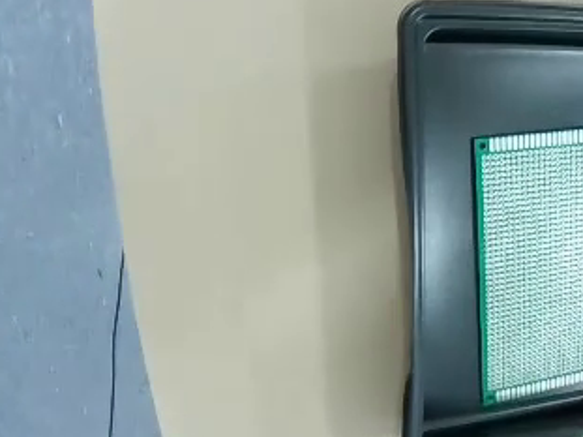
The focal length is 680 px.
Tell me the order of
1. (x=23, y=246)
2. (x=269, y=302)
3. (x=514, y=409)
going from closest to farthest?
(x=269, y=302) < (x=514, y=409) < (x=23, y=246)

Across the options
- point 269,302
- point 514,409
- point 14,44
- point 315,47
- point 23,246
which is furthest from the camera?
point 23,246

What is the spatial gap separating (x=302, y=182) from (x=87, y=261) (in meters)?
0.978

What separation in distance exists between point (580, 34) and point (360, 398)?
17.2 cm

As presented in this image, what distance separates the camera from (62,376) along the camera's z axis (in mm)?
1201

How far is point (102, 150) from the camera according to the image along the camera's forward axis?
1.110 meters

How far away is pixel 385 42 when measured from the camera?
24.2cm

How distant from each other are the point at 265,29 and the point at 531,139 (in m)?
0.113

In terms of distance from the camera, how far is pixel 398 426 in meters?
0.282

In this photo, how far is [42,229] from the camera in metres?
1.133

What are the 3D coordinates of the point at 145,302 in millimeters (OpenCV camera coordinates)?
(-57, 32, 254)

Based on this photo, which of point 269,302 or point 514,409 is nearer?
point 269,302

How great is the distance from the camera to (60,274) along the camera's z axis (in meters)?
1.155

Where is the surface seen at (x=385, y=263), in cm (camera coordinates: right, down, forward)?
(3.7, 1.8, 26.3)

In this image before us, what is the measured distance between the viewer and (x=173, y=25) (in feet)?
0.758

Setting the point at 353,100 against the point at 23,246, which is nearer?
the point at 353,100

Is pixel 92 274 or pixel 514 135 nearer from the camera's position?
pixel 514 135

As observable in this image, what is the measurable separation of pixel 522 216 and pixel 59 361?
3.611ft

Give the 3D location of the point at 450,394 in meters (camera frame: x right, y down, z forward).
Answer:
(0.068, 0.077, 0.280)

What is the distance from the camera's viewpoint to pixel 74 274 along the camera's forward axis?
3.796ft

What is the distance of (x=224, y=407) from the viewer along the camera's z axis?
0.269m

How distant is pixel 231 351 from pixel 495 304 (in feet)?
0.365

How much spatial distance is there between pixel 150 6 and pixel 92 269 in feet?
3.256
